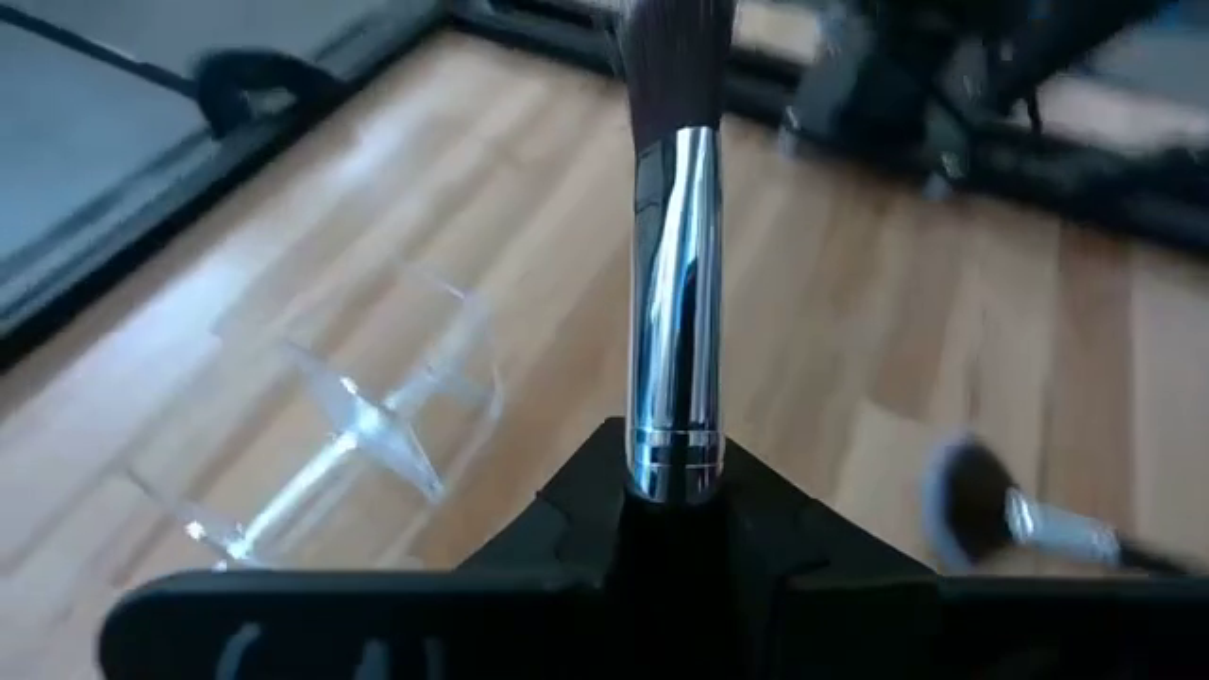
**Question:** I'd like to know the width of the silver ferrule at pixel (673, 442). In mm, please. Tell me briefly.
**Answer:** I'd say 11 mm.

**Question:** Looking at this picture, how long is the silver ferrule at pixel (673, 442)? In mm, please. Tell me briefly.
**Answer:** Probably 46 mm.

**Question:** At what distance from the camera does the small brush at pixel (985, 518) appear? In mm, please. Tell me briefly.
**Answer:** Depth: 274 mm.

**Question:** Tell me the distance from the viewpoint to the silver ferrule at pixel (673, 442). In mm, please. Tell me briefly.
**Answer:** I'd estimate 76 mm.

